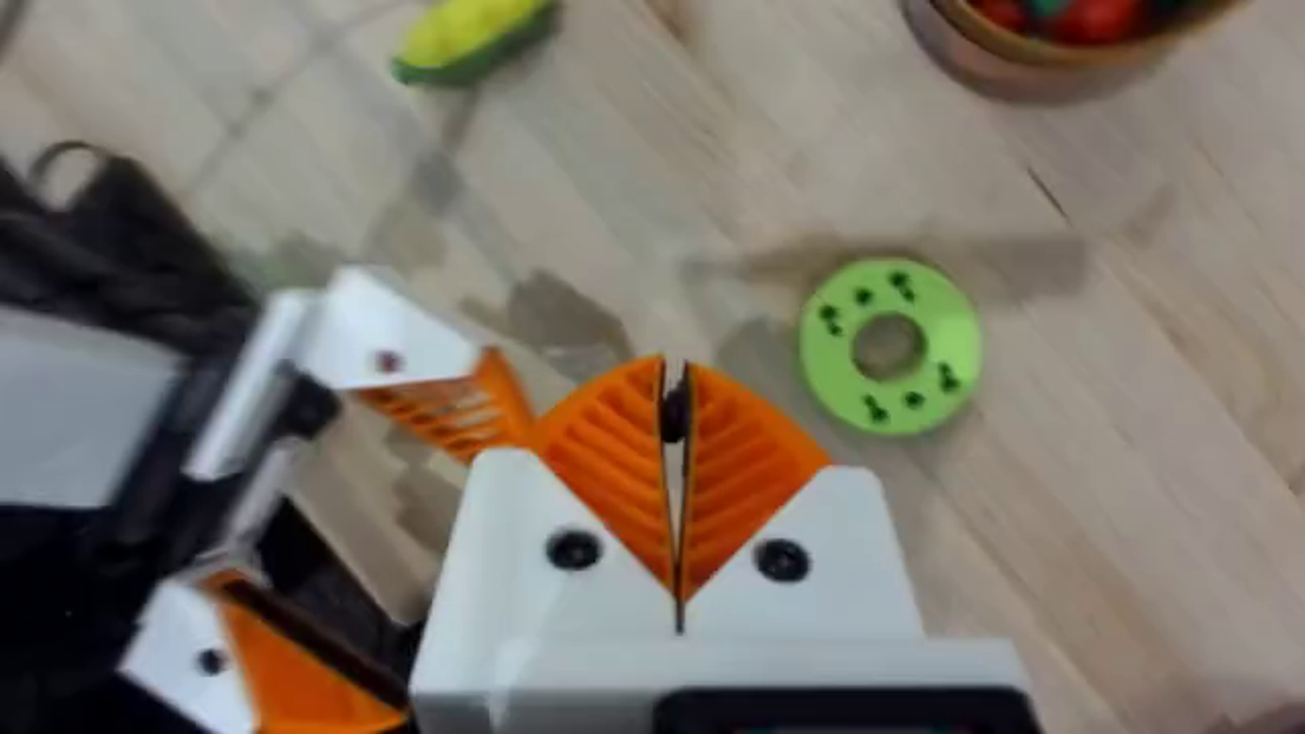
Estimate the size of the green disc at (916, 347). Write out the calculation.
Actual size ≈ 8.9 cm
Endpoints: (800, 347), (981, 347)
Size in pixels = 981 − 800 = 181 px
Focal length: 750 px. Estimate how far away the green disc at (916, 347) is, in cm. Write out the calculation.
Distance from the camera = focal length × actual size / size in pixels = 750 × 8.9 / 181 = 36.9 cm
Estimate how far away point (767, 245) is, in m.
0.40
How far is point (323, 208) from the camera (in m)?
0.43
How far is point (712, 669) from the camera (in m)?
0.10
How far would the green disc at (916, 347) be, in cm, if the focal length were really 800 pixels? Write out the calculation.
Distance from the camera = focal length × actual size / size in pixels = 800 × 8.9 / 181 = 39.3 cm
